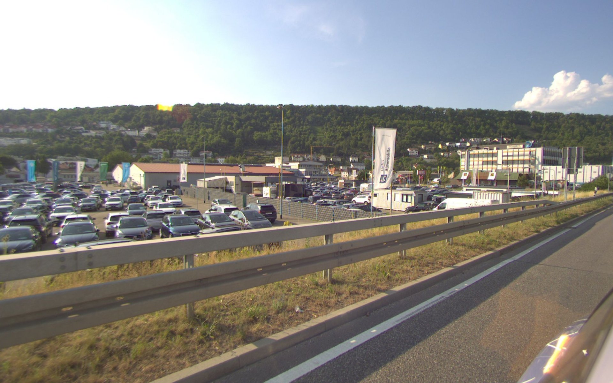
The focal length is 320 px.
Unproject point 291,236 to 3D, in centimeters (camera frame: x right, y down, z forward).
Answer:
(-73, 300, 2025)

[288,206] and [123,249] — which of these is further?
[288,206]

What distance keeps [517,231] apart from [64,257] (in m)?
14.0

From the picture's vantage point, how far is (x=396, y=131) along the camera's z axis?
70.2ft

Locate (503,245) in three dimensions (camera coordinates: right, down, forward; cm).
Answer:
(448, 124, 708)

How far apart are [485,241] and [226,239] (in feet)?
34.2

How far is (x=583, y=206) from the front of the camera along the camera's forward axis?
18.9 meters

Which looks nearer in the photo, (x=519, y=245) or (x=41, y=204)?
(x=519, y=245)

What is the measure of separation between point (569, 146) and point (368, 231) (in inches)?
1029

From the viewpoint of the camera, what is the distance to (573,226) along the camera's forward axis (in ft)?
36.9

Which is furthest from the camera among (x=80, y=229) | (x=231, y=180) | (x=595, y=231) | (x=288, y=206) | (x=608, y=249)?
(x=231, y=180)

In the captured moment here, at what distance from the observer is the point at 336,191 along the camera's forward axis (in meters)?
57.5

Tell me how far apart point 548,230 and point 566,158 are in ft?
67.7

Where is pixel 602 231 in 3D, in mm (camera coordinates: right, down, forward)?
(9704, 1343, 10232)

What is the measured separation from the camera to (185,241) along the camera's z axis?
62.8ft

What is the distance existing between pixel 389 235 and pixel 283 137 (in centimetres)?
2301

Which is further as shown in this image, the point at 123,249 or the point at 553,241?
the point at 123,249

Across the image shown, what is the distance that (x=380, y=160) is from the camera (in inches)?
841

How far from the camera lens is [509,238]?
25.3 ft

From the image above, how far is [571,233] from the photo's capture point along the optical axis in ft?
31.9

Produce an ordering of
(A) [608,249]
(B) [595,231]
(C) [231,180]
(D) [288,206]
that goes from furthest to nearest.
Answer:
(C) [231,180], (D) [288,206], (B) [595,231], (A) [608,249]

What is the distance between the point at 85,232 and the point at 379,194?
3634 centimetres

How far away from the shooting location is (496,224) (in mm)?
8171
